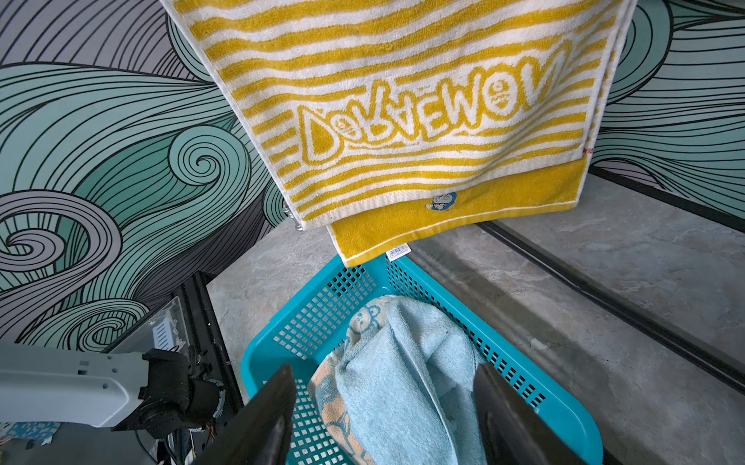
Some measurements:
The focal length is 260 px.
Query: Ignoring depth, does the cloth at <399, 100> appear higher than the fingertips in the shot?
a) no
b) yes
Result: b
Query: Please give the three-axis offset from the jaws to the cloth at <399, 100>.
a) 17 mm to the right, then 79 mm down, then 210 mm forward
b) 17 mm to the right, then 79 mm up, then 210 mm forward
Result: b
